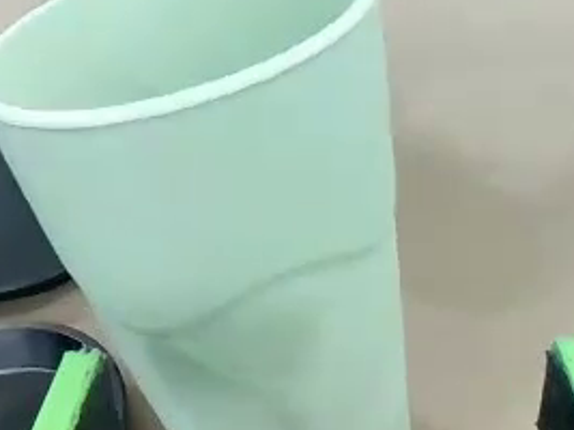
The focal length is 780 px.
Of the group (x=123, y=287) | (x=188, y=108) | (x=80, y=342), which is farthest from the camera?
(x=80, y=342)

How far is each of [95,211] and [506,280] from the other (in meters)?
0.200

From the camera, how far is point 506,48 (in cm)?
44.9

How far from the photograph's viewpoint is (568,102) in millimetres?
386

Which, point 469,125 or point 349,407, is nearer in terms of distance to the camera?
point 349,407

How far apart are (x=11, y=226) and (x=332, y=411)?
26.9cm

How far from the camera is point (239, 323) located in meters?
0.149

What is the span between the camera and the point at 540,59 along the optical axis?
431 millimetres

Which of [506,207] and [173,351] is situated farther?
[506,207]

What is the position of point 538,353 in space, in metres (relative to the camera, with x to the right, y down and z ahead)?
(0.087, 0.049, 0.260)

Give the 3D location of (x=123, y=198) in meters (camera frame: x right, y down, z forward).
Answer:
(-0.028, -0.002, 0.129)

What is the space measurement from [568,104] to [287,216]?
29.5cm

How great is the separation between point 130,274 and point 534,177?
24.6 centimetres

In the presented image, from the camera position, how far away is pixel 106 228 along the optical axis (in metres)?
0.135

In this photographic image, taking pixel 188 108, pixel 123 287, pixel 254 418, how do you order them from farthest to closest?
1. pixel 254 418
2. pixel 123 287
3. pixel 188 108

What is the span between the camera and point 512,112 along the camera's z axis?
1.276 feet

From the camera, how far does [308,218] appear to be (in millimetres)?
140

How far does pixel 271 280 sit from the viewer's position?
0.475 feet

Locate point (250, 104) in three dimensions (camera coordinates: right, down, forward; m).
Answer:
(-0.006, -0.017, 0.121)

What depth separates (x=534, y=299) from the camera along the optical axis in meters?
0.280

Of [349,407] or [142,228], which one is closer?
[142,228]

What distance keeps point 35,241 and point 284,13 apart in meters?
0.234
